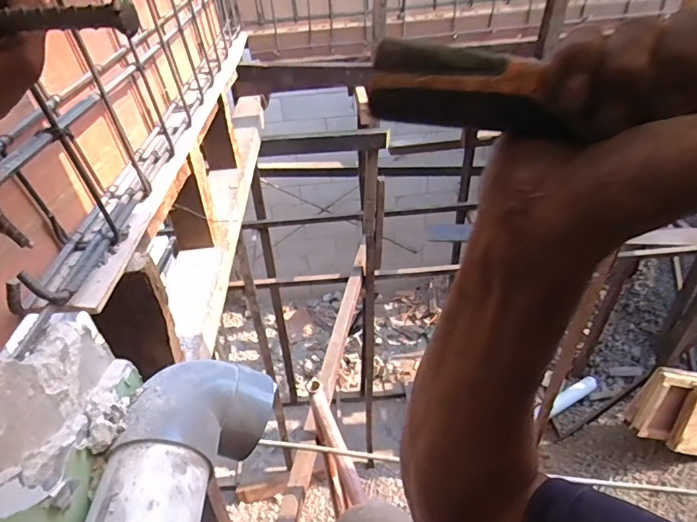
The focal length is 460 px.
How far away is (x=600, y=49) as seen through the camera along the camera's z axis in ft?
0.573

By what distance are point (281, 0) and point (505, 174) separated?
2.004 meters

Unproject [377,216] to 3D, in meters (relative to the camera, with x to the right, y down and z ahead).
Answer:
(0.127, -0.197, 2.061)

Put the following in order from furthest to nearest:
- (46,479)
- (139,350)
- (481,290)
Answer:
(139,350) → (46,479) → (481,290)

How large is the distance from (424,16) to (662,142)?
2.047 metres

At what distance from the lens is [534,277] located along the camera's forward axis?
20.8cm

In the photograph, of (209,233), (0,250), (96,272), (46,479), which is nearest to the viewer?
(46,479)

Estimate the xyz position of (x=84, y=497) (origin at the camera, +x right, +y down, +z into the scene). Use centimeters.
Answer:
(-27.5, 24.7, 46.3)

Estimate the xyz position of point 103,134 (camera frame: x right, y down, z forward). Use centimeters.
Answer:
(-43.0, -22.2, 79.2)

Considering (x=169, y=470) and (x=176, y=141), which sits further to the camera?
(x=176, y=141)

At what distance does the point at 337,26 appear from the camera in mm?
1928

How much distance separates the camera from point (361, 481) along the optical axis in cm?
111.9

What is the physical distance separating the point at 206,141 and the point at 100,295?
0.890 m

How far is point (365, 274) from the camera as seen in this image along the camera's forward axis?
2.204 meters

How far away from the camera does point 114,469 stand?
467 mm

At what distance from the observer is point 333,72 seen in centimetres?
162.1

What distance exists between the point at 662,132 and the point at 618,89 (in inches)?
0.89

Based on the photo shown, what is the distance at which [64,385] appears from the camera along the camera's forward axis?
48.4 cm

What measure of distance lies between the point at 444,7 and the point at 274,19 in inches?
27.79

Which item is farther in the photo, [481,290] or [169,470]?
[169,470]

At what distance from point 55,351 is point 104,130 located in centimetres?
46.9

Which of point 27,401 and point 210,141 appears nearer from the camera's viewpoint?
point 27,401

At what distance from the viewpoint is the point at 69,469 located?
44.9cm
